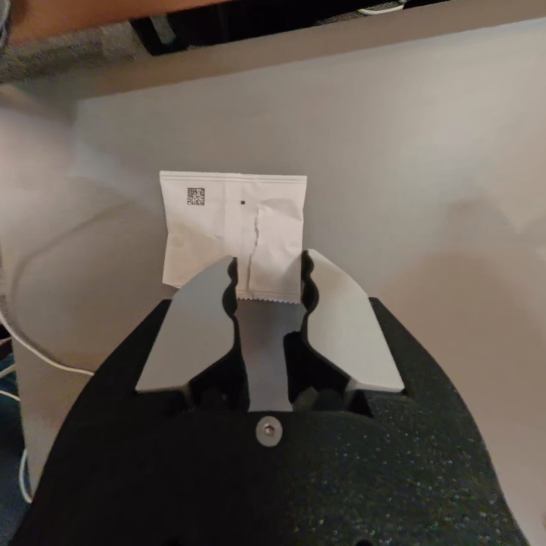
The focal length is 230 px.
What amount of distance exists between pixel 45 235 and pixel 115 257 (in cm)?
5.6

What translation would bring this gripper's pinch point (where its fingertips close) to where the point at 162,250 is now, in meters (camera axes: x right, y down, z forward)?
(-0.073, -0.006, 0.012)

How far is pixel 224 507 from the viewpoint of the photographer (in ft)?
0.131

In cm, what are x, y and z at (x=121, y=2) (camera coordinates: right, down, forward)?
(-7.9, -14.2, 12.0)

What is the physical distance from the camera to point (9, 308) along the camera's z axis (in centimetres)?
17.1

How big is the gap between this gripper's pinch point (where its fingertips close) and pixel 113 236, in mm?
111

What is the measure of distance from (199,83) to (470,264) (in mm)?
200

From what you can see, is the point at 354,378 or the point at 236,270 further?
the point at 236,270

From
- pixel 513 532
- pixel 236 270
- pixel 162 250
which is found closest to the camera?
pixel 513 532

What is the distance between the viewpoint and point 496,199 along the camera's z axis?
0.428ft

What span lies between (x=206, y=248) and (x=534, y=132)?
0.650ft

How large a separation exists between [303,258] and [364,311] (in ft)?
0.168

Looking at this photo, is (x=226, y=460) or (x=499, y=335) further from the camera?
(x=499, y=335)

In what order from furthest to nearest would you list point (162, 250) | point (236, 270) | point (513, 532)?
point (162, 250)
point (236, 270)
point (513, 532)

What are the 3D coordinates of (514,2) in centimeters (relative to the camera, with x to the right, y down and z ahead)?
(12.9, -14.5, 12.3)

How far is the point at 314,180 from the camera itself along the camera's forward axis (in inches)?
5.57

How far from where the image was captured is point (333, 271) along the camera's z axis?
0.355ft

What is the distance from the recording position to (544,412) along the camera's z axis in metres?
0.135

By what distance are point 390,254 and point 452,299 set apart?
45 millimetres

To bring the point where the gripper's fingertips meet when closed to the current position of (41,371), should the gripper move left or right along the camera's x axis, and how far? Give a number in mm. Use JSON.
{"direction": "left", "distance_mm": 172}

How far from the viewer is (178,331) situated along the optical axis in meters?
0.078

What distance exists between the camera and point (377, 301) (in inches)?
3.61

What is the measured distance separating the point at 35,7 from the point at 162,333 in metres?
0.184

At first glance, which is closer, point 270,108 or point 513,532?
point 513,532

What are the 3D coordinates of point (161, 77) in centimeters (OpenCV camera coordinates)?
(-7.2, -12.6, 14.7)

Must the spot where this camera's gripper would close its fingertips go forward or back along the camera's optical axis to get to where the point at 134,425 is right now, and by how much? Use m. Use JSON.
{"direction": "back", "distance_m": 0.090}

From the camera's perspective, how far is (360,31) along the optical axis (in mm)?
132
